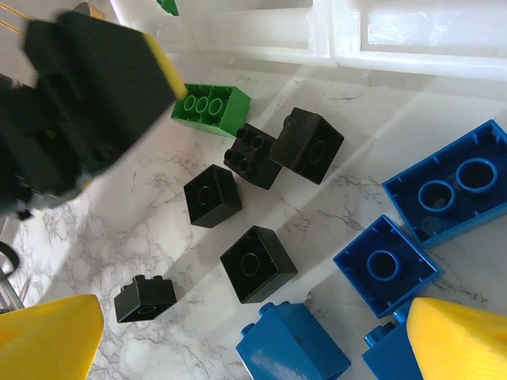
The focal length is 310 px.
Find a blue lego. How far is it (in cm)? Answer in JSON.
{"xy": [287, 346], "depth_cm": 14.0}
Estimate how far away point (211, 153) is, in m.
0.251
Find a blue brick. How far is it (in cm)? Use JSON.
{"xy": [384, 265], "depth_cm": 13.8}
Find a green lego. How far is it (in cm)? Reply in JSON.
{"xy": [211, 108], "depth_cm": 23.0}
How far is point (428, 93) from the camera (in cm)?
15.9
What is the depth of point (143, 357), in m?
0.244
